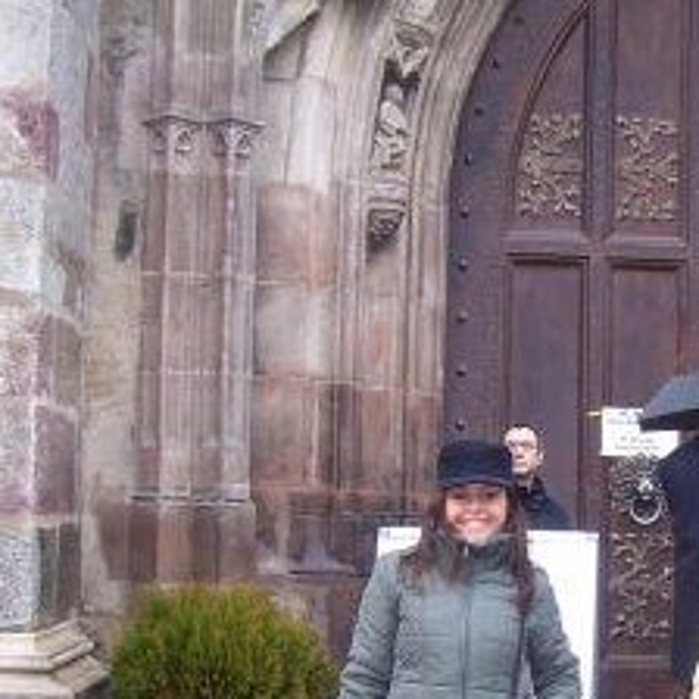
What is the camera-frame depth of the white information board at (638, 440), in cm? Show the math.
Opposite edges: (599, 431), (680, 435)
Real size parallel to the image plane ≈ 38.7 cm
Size in the image = √((680 − 599)² + (435 − 431)²) = 81 px
Focal length ≈ 1680 px
Depth = focal length × real size / size in the image = 1680 × 38.7 / 81 = 802.7 cm
